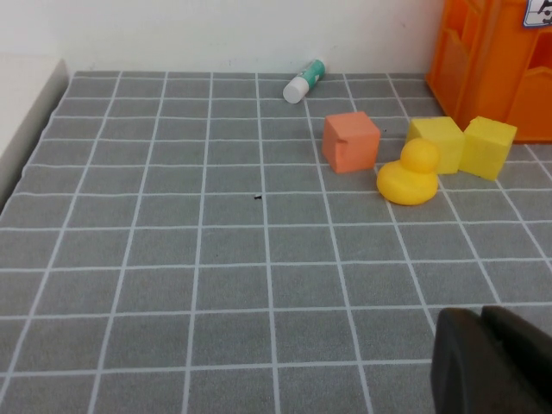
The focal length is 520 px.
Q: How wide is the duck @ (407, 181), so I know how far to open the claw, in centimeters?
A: The breadth of the duck @ (407, 181) is about 4.2 centimeters.
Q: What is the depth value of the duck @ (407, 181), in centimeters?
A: In camera coordinates, the duck @ (407, 181) has a depth of 39.8 centimeters.
